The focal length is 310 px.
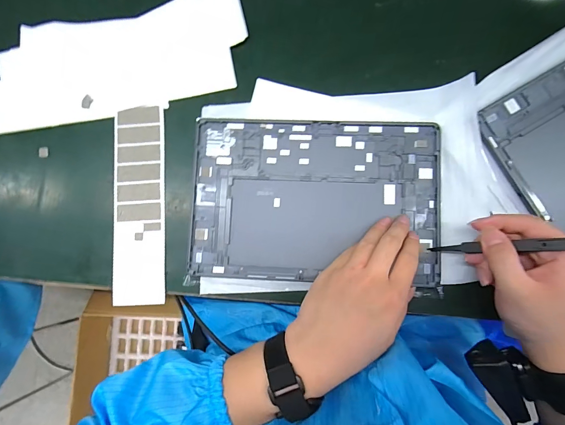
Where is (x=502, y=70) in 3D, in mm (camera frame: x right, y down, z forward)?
(218, -140, 306)

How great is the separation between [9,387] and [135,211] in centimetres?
112.3

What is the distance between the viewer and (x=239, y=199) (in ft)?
1.085

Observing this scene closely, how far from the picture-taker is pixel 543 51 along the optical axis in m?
0.302

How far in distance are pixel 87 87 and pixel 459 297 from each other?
458 millimetres

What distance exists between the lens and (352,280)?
10.23 inches

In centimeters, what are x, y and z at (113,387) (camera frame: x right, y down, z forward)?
(-14.4, 14.9, 26.5)

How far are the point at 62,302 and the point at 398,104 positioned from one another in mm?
1255

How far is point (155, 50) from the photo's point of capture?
1.180 feet

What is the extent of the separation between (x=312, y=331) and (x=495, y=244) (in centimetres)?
16.7

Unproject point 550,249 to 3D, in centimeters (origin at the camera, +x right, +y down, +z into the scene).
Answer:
(20.6, 2.8, 23.9)

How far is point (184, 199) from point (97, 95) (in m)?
0.160

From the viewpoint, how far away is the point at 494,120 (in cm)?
30.4

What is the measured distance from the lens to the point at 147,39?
1.184ft

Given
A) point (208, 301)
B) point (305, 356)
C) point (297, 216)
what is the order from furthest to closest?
1. point (208, 301)
2. point (297, 216)
3. point (305, 356)

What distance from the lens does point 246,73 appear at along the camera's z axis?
0.347m

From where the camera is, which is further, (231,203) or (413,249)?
(231,203)

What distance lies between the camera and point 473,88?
30.6 centimetres

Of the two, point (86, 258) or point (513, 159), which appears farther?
point (86, 258)

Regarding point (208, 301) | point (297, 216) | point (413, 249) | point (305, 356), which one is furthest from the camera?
point (208, 301)

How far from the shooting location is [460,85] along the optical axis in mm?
312

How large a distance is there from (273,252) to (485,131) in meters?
0.242
